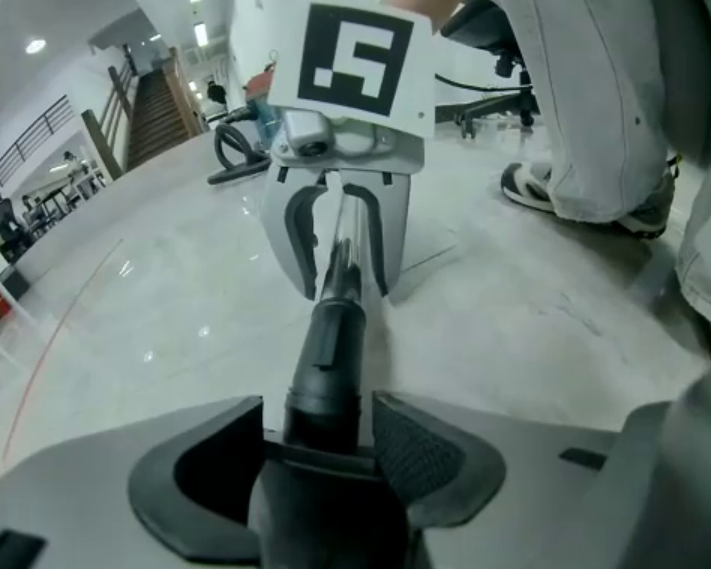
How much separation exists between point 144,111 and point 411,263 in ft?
18.733

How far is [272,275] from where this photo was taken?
276 millimetres

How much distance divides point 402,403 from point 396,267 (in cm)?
11.0

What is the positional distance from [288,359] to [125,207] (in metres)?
2.209

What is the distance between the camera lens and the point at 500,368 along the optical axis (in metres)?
0.154

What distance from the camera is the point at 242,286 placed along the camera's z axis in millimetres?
268

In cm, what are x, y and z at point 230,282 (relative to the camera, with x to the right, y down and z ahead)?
(-16.9, -0.2, 27.7)

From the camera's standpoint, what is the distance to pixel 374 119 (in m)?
0.105

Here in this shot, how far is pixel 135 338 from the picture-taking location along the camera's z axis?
21.8 cm

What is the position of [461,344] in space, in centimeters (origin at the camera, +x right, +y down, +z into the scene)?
(8.6, 4.8, 17.5)

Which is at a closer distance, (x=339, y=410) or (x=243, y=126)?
(x=339, y=410)

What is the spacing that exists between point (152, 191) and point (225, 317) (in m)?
1.989

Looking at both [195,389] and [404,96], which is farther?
[195,389]

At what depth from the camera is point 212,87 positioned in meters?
4.143

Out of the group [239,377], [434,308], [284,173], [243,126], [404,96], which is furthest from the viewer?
[243,126]

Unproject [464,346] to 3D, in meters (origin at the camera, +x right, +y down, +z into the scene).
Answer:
(0.088, 0.049, 0.173)

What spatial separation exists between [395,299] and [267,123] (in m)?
1.197

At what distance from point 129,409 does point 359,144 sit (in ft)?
1.046

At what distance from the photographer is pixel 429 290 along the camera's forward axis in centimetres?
22.1

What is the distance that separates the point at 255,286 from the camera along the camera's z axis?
26.3cm

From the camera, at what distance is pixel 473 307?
19.9 cm

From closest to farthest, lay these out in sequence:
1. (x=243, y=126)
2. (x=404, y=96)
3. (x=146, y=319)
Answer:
(x=404, y=96) < (x=146, y=319) < (x=243, y=126)

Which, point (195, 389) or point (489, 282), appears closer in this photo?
point (195, 389)
